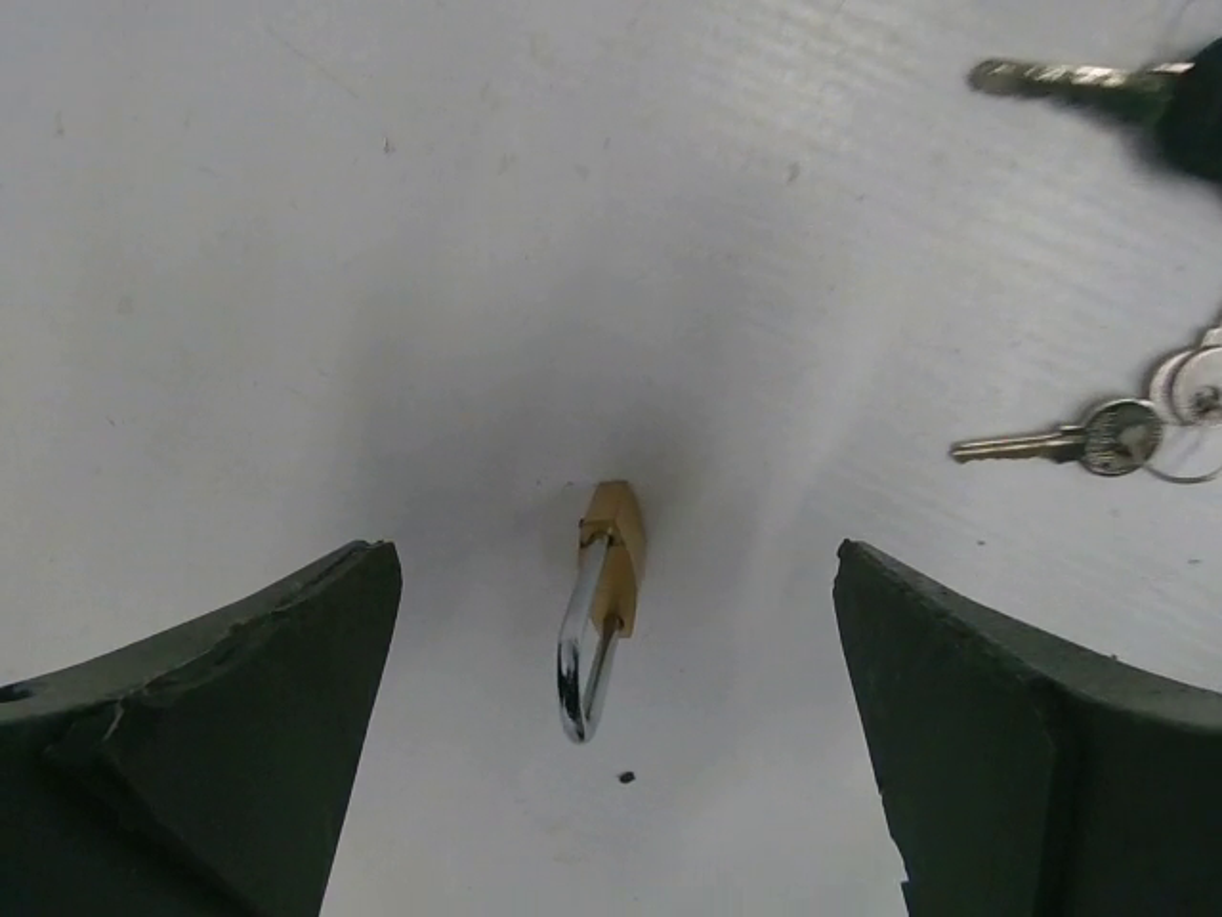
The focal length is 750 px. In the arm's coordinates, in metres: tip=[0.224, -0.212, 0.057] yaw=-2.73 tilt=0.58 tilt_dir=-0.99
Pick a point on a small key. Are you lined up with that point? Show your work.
Small key: pixel (1117, 438)
Where the gripper would land: (624, 515)
Error right in the picture ~ 0.111 m
Error up in the picture ~ 0.018 m
Picture right, in the arm's axes = (cos(yaw), sin(yaw)) = (cos(-2.73), sin(-2.73)) = (-0.916, -0.400)
Picture up, in the arm's axes = (-sin(yaw), cos(yaw)) = (0.400, -0.916)
Move = error right * picture right + error up * picture up = 0.111 * (-0.916, -0.400) + 0.018 * (0.400, -0.916) = (-0.094, -0.061) m
Target = tip + move = (0.224, -0.212) + (-0.094, -0.061) = (0.130, -0.273) m
Distance to move = sqrt((-0.094)**2 + (-0.061)**2) = 0.112 m
Lined up (within 0.02 m)? 0.112 >= 0.02, so no
